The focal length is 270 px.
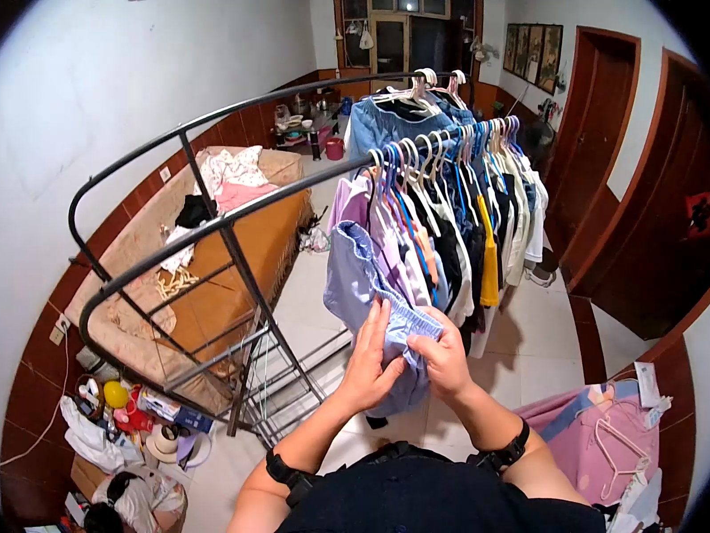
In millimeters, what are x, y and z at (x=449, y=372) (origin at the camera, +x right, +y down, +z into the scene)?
(110, 120, 285)

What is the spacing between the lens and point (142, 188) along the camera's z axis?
1.45 m

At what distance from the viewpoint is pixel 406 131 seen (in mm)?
834

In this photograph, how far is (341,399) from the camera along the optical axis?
0.33m

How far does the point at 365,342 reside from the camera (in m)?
0.36

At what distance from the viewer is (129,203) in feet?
4.43

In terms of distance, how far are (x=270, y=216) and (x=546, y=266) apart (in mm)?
2220

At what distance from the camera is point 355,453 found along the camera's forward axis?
45.05 inches

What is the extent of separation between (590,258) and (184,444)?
9.710ft

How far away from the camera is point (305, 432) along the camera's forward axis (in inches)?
12.51

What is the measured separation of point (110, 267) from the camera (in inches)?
41.70

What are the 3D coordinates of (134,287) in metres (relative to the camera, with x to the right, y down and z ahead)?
(-1.383, 0.111, 1.300)

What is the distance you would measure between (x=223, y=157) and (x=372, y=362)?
7.351 ft

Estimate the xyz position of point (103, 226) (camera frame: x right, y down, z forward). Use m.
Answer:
(-1.637, -0.297, 1.203)

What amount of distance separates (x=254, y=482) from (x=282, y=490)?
4.3 centimetres

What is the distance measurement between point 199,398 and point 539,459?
1.31m

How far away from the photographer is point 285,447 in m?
0.31

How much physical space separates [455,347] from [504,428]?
0.498 feet
